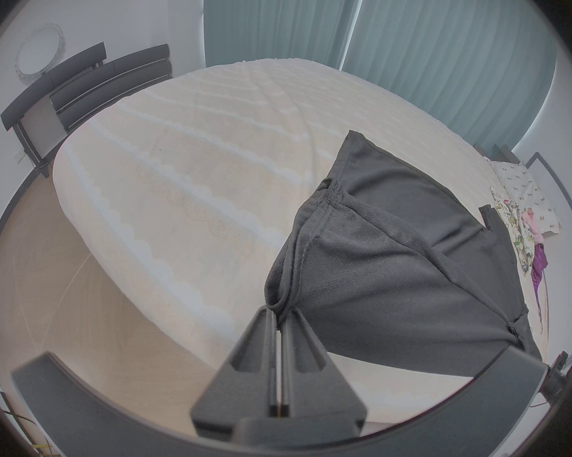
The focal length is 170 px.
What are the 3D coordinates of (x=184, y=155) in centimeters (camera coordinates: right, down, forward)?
(-12.3, -8.8, 17.0)

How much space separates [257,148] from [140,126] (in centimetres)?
22.5

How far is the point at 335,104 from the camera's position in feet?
1.132

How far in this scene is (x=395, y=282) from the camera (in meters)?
0.124

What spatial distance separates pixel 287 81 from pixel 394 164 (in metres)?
0.429

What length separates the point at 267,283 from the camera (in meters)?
0.115

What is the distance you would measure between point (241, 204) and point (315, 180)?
0.088 metres

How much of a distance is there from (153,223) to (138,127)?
22.5 centimetres

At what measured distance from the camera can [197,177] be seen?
0.517ft

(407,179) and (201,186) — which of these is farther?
(407,179)

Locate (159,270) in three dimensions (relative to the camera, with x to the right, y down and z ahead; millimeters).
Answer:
(-96, 33, 106)

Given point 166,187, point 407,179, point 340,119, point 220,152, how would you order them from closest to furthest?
point 166,187 < point 220,152 < point 407,179 < point 340,119

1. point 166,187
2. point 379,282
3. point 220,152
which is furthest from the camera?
point 220,152

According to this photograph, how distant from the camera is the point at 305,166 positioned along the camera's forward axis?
193 mm

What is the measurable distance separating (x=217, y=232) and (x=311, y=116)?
278 millimetres

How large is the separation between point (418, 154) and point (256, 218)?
1.292 ft

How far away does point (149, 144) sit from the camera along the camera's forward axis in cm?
17.3

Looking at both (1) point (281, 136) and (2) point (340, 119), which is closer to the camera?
(1) point (281, 136)

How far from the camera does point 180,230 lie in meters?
0.125

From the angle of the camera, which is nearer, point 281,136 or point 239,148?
point 239,148

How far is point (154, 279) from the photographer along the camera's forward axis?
0.336 ft

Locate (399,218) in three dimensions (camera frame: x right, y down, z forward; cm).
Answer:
(12.6, -1.0, 16.4)

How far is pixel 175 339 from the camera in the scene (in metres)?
0.086
